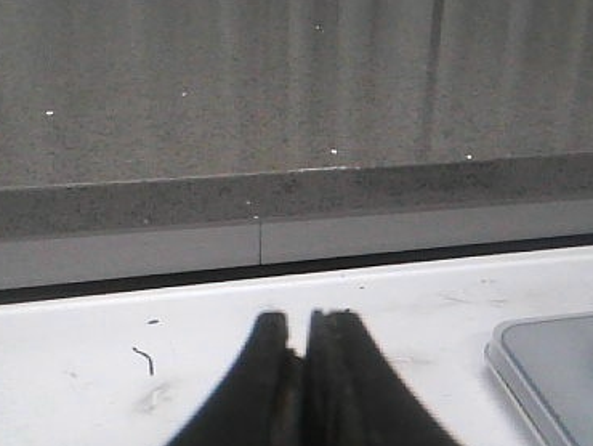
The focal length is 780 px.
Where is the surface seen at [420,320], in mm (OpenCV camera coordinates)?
(95, 74, 600)

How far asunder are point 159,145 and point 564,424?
14.76 inches

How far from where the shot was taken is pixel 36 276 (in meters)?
0.610

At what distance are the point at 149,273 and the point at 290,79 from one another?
281mm

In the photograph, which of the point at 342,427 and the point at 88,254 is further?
the point at 88,254

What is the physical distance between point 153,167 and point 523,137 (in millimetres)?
316

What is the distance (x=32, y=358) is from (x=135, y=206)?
12.8 centimetres

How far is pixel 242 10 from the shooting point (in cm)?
107.2

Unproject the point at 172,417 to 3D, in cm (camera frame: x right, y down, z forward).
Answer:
(-7.8, 12.2, 50.3)

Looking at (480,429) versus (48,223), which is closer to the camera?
(480,429)

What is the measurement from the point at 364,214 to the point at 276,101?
166 millimetres

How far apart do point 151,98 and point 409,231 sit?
0.910ft

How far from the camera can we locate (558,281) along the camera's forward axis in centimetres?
65.1

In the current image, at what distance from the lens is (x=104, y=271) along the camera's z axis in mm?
620

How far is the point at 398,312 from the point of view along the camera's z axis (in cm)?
60.8

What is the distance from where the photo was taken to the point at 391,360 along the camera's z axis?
557 mm

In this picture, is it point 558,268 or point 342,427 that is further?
point 558,268

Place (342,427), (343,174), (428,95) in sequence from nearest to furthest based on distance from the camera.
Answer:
(342,427) → (343,174) → (428,95)

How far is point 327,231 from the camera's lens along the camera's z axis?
64.1 centimetres

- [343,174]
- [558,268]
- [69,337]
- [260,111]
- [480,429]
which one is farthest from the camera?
[260,111]

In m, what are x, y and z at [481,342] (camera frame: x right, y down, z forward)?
(0.135, 0.087, 0.575)

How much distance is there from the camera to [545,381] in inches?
18.97

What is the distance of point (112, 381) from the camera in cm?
53.2
